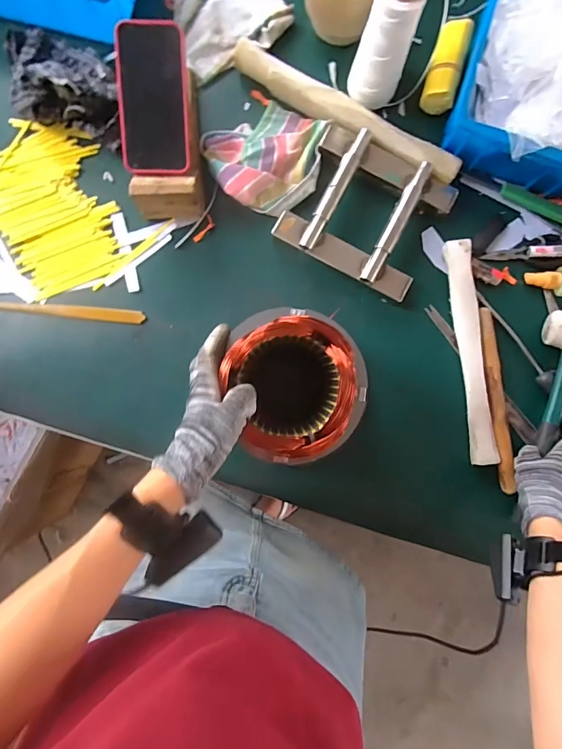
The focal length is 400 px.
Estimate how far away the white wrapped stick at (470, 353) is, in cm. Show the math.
Endpoints: (456, 239), (486, 465)
Real size ≈ 30.8 cm
Size in the image = √((486 − 456)² + (465 − 239)²) = 228 px
Distance = focal length × real size / size in the image = 400 × 30.8 / 228 = 54.0 cm
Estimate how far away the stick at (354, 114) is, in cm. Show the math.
Endpoints: (233, 52), (454, 178)
Real size ≈ 34.8 cm
Size in the image = √((454 − 233)² + (178 − 52)²) = 254 px
Distance = focal length × real size / size in the image = 400 × 34.8 / 254 = 54.8 cm
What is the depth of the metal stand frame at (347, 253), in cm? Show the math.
Endpoints: (279, 217), (410, 288)
Real size ≈ 20.2 cm
Size in the image = √((410 − 279)² + (288 − 217)²) = 149 px
Distance = focal length × real size / size in the image = 400 × 20.2 / 149 = 54.2 cm
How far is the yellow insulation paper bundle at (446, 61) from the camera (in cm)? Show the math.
Endpoints: (460, 18), (433, 116)
Real size ≈ 13.9 cm
Size in the image = √((460 − 433)² + (116 − 18)²) = 102 px
Distance = focal length × real size / size in the image = 400 × 13.9 / 102 = 54.5 cm
